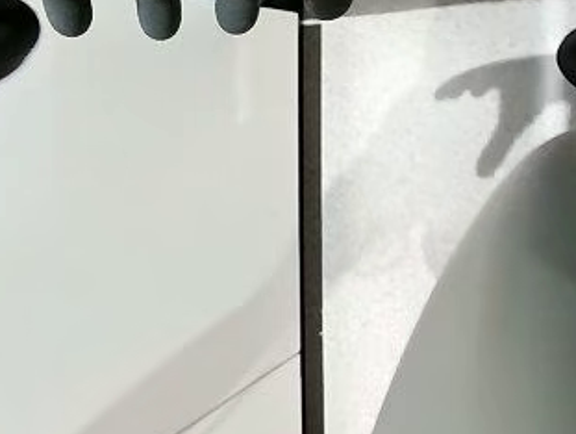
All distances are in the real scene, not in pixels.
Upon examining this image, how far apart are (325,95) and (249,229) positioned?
0.207 meters

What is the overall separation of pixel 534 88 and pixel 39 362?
1.772 feet

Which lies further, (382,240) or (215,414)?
(382,240)

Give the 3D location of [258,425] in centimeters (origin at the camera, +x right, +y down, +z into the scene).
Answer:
(-3.5, 23.1, 67.3)

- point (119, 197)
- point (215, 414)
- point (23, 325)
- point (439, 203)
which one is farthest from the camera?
point (439, 203)

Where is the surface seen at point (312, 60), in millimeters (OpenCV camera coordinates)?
(29, -196, 747)

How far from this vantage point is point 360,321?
2.521 ft

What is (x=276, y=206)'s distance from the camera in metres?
0.706

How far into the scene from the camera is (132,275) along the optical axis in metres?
0.498

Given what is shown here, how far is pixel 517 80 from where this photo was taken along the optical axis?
0.655 m

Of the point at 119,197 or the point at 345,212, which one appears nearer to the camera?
the point at 119,197

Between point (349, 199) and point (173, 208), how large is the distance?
0.905 ft

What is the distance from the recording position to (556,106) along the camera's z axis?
646mm

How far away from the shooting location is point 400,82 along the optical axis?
70.0 centimetres

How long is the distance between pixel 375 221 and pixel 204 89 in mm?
276

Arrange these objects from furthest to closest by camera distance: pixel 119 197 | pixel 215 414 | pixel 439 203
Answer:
pixel 439 203 → pixel 215 414 → pixel 119 197

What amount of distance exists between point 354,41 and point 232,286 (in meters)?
0.324

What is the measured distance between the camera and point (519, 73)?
65.4 centimetres

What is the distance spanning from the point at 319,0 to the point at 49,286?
34.2 cm

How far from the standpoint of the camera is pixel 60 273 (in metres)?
0.434

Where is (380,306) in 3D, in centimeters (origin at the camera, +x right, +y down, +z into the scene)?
(10.6, 10.7, 75.2)

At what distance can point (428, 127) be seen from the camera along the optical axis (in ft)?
2.280

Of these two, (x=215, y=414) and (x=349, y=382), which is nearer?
(x=215, y=414)
